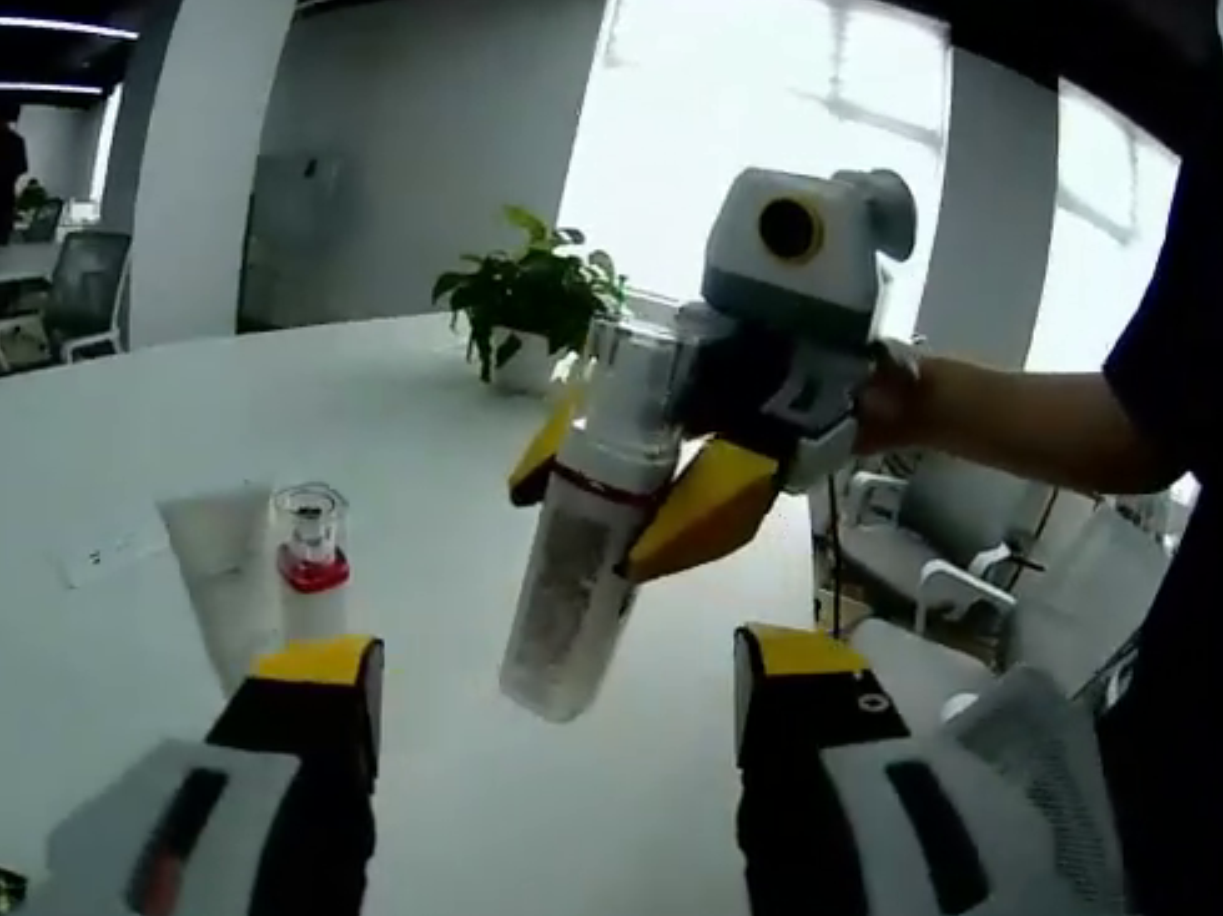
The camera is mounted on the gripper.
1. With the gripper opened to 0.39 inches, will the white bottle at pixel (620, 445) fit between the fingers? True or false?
False.
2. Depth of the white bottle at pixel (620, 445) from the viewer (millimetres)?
126
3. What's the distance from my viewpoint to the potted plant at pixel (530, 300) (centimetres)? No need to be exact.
99
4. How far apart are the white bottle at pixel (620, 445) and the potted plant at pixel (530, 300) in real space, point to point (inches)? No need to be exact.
35
